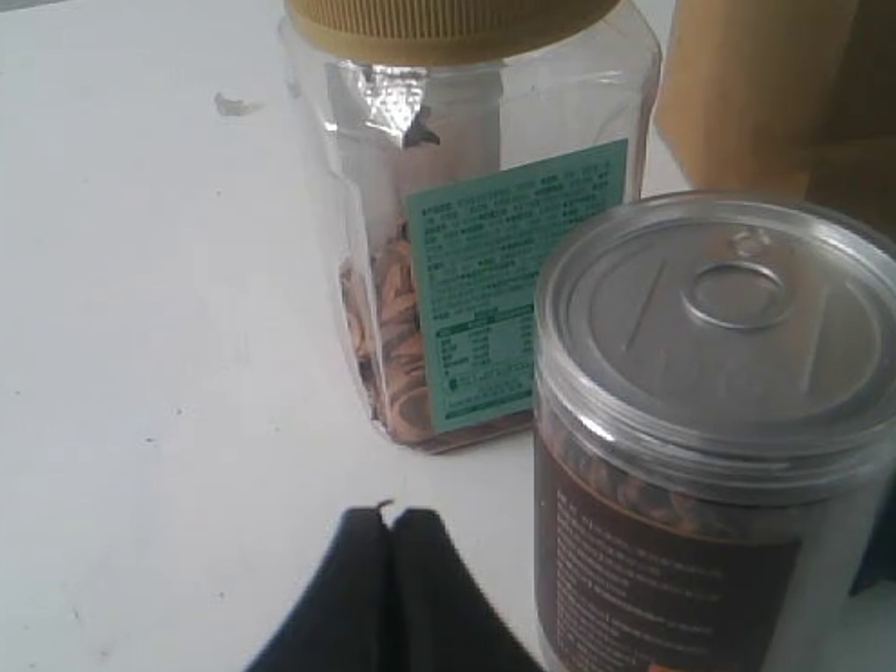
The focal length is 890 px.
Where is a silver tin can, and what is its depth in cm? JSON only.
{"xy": [733, 466], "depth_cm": 15.3}
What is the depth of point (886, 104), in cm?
27.3
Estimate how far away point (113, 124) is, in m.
0.51
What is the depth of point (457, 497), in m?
0.30
